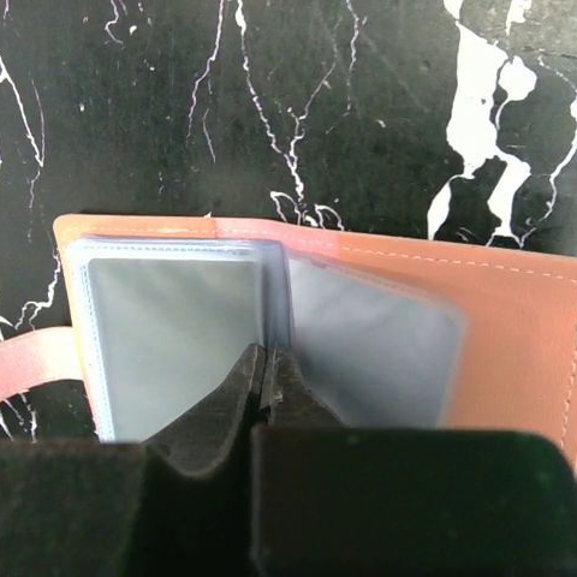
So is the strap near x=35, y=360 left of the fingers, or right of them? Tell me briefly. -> Left, that's it.
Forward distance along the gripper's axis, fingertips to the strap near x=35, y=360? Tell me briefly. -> Looks like 2.0 cm.
